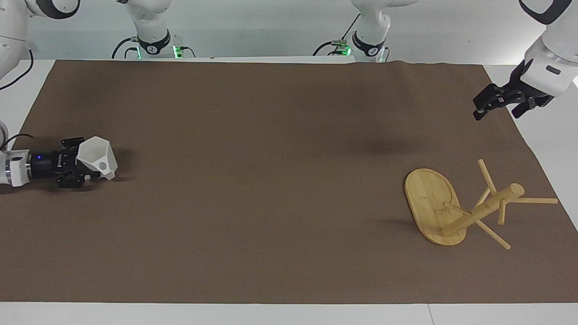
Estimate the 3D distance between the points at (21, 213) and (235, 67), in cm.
78.0
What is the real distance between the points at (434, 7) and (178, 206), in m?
1.704
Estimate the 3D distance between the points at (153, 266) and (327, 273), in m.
0.425
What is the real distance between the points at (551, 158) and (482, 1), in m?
1.102
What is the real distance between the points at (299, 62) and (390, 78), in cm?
32.9
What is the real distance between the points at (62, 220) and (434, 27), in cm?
201.6
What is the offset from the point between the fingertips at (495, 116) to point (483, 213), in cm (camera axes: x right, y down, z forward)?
-4.8, 21.1, -3.1
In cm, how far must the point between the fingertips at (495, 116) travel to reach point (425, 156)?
28.4
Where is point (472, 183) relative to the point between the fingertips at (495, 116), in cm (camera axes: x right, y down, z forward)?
7.8, 18.4, 20.5
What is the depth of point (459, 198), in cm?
93.7
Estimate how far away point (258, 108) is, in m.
1.121
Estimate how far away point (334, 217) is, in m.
0.909
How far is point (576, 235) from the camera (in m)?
0.898
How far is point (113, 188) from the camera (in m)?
0.941
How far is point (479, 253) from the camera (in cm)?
86.1
